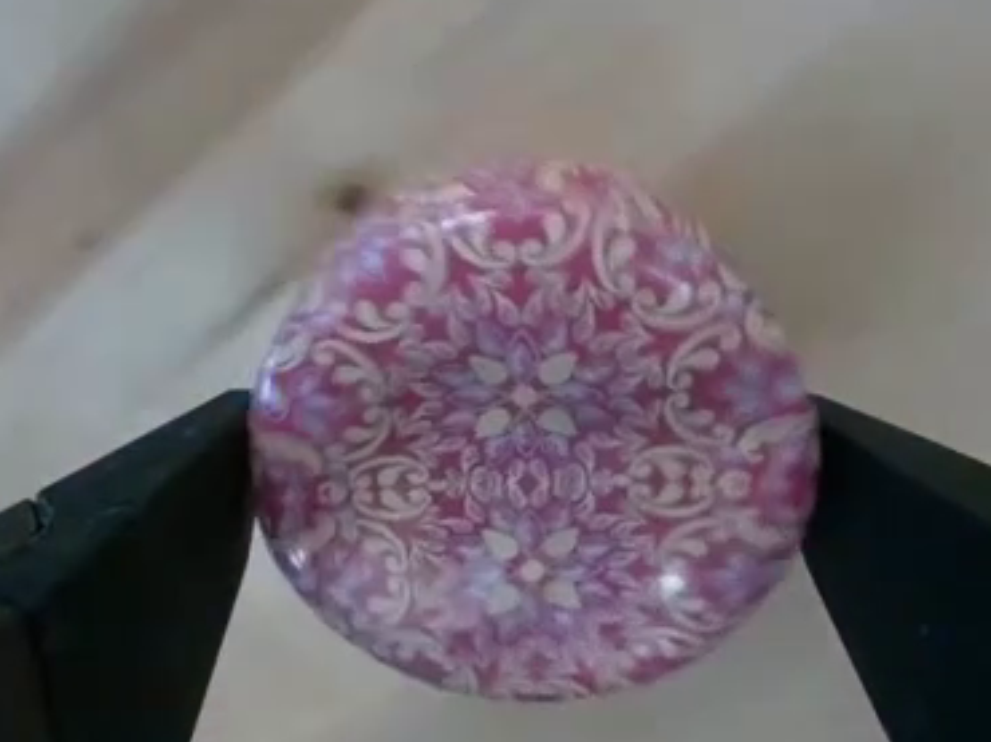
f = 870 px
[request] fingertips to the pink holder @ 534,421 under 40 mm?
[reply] yes
